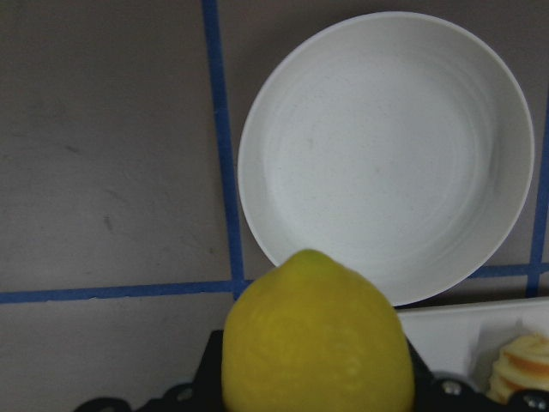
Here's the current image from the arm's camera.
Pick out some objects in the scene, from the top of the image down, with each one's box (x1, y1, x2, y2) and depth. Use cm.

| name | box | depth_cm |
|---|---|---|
| white bowl | [238, 12, 534, 306] | 28.4 |
| white rectangular tray | [399, 298, 549, 391] | 32.7 |

